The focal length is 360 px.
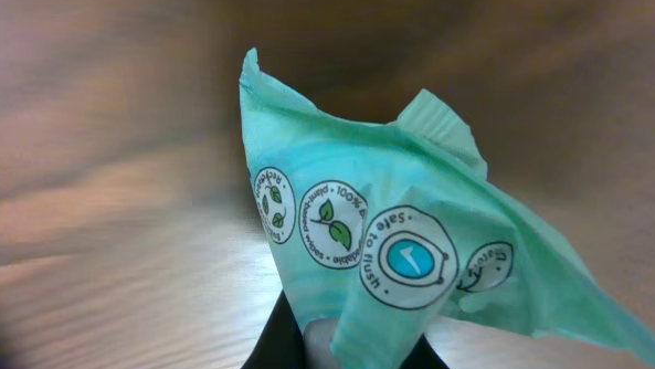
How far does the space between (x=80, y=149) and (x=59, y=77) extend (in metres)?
0.020

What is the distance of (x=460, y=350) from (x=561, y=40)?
0.310 feet

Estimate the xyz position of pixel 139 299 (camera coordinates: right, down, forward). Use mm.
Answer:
(-62, 38, 118)

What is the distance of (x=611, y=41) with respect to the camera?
8.4 centimetres

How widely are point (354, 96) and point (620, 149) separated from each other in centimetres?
7.1

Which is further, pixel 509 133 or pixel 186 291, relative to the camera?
pixel 186 291

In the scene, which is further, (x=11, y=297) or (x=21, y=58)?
(x=11, y=297)

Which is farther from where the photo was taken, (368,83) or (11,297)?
(11,297)

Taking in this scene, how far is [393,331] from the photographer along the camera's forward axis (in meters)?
0.064

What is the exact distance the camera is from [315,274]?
7.2 centimetres

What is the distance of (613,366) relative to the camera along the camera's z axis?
0.114 metres

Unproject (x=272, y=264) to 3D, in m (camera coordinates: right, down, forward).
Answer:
(-0.017, 0.025, 0.110)

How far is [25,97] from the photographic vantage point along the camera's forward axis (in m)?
0.099

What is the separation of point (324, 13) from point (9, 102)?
0.091 metres

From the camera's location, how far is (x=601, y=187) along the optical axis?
95 millimetres

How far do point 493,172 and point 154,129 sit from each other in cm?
9.3

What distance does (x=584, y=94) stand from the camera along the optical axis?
0.290ft

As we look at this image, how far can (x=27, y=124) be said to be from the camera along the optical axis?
0.333 ft

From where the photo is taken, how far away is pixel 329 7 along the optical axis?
0.087 m

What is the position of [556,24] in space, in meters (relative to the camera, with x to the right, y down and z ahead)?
(0.055, -0.038, 0.084)

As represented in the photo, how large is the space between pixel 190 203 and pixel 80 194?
0.034m
